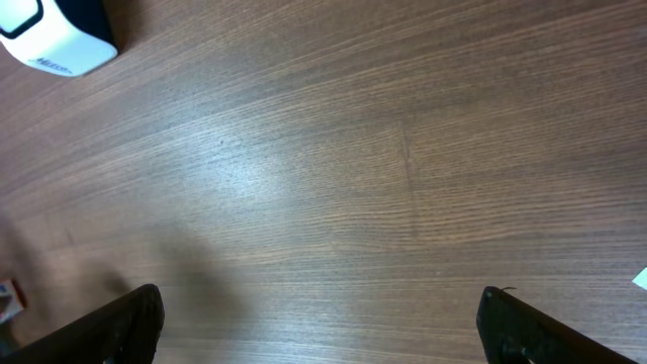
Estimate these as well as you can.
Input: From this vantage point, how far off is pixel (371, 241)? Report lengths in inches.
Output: The camera is 10.9 inches from pixel (371, 241).
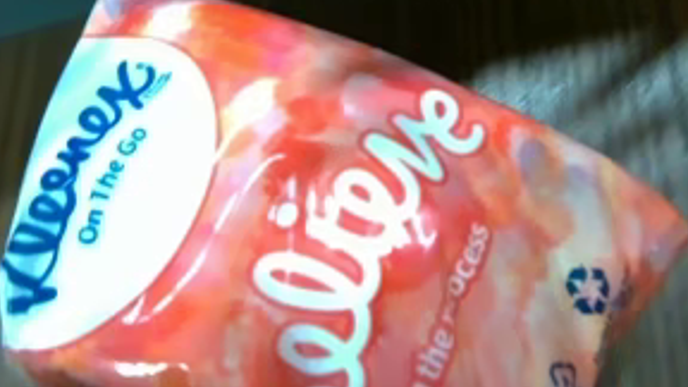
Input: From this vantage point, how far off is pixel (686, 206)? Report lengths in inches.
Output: The camera is 4.4 inches from pixel (686, 206).
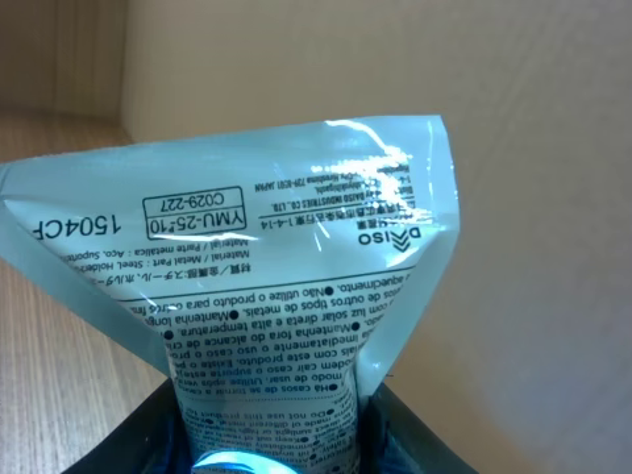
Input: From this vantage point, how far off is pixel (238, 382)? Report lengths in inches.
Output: The camera is 2.7 inches from pixel (238, 382).
